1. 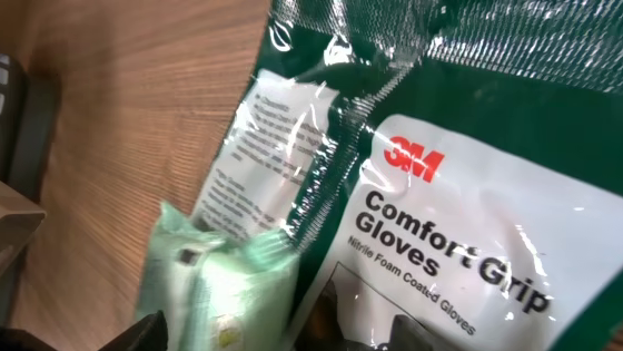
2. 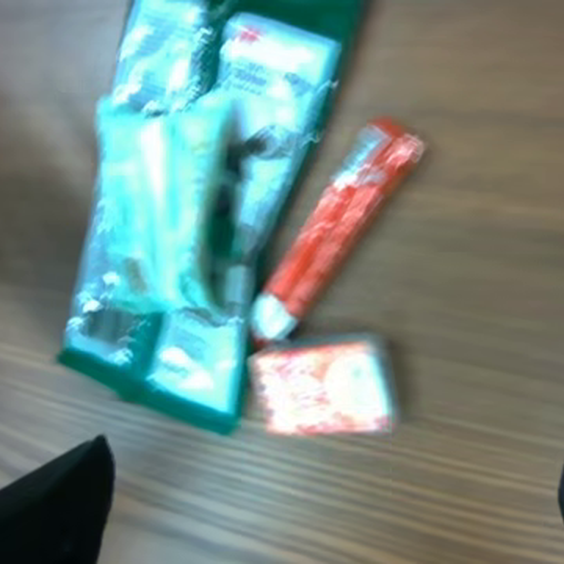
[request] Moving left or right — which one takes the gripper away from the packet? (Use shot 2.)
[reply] left
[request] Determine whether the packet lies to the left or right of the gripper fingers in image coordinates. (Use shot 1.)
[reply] left
